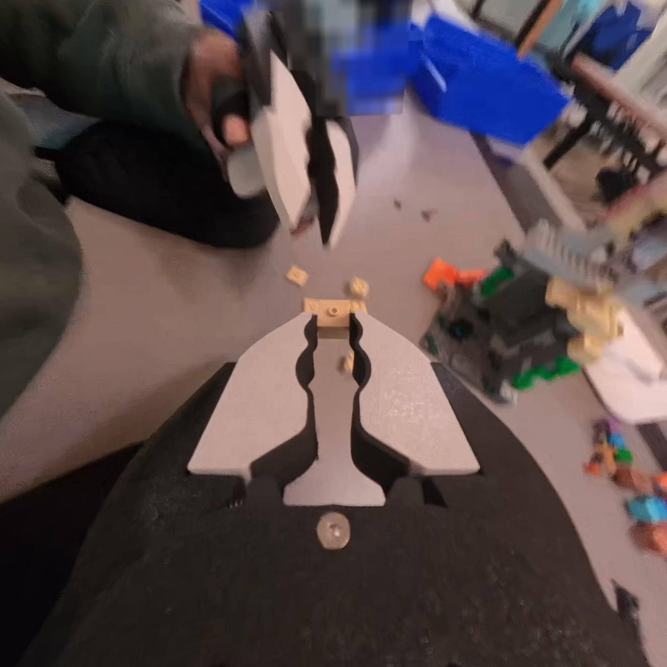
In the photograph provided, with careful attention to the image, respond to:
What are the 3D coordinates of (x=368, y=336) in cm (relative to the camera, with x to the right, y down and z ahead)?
(1.4, 0.1, 10.8)

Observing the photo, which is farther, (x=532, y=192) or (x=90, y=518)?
(x=532, y=192)

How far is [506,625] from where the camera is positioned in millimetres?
40

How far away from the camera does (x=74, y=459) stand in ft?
0.51

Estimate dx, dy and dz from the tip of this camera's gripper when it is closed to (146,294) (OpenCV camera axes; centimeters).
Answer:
(-14.1, -2.1, 6.7)

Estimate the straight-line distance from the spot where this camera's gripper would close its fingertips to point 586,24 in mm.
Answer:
5357

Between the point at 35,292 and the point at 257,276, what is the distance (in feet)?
0.47

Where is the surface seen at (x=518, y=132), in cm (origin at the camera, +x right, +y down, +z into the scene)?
(40.8, -44.3, 61.6)

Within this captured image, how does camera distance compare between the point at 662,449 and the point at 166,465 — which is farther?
the point at 662,449

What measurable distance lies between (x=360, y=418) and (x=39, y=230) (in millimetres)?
240

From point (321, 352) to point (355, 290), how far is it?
7.1 centimetres

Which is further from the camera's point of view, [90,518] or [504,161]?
[504,161]

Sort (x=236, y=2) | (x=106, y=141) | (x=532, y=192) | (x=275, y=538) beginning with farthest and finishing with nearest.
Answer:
1. (x=532, y=192)
2. (x=236, y=2)
3. (x=106, y=141)
4. (x=275, y=538)

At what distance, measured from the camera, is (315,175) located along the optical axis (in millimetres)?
184

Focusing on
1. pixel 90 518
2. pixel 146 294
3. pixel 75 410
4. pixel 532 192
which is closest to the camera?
pixel 90 518

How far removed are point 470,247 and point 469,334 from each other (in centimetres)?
16.9

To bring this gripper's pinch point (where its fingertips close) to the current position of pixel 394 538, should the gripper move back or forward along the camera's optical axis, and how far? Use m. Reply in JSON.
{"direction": "back", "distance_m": 0.096}

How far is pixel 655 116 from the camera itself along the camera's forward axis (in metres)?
1.38

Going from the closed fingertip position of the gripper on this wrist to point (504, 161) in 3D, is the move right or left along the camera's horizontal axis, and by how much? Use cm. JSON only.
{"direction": "right", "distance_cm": 35.2}

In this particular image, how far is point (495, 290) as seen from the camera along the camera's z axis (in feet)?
0.96

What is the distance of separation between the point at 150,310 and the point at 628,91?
8.442 feet

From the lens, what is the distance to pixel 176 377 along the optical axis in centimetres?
19.1

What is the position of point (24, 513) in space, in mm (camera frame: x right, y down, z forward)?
(-140, 82, 127)

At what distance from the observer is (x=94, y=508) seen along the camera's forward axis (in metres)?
0.13

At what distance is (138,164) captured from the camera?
24.3cm

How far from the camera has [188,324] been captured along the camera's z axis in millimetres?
210

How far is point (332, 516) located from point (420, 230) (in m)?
0.37
